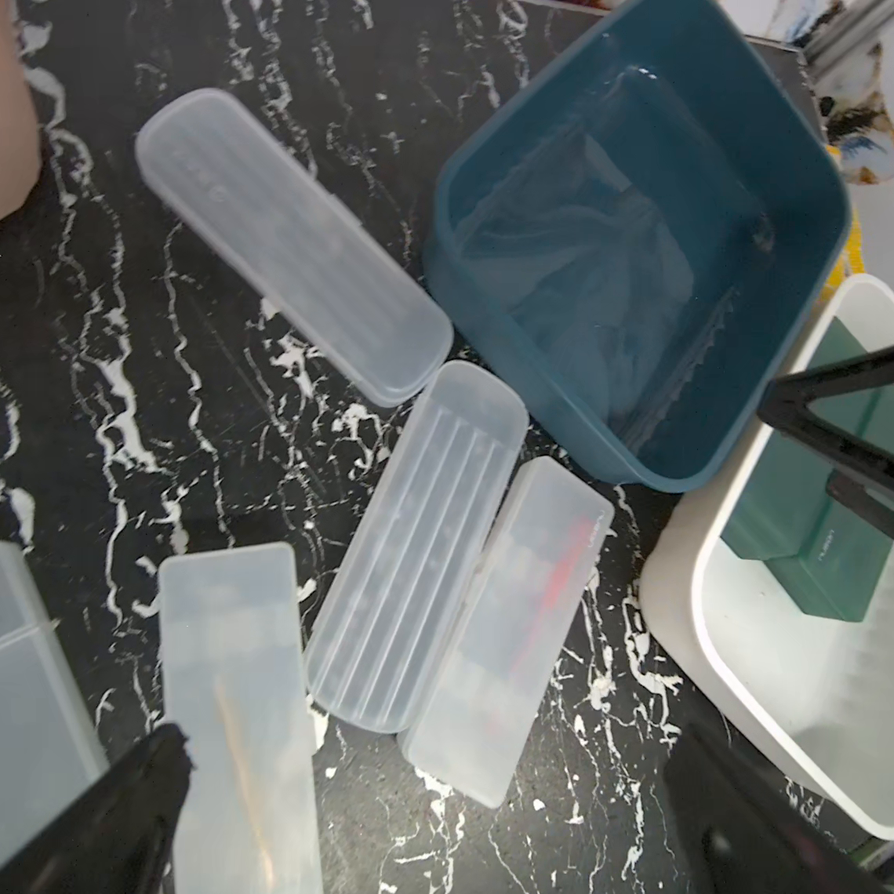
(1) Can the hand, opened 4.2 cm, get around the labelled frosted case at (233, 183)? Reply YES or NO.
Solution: NO
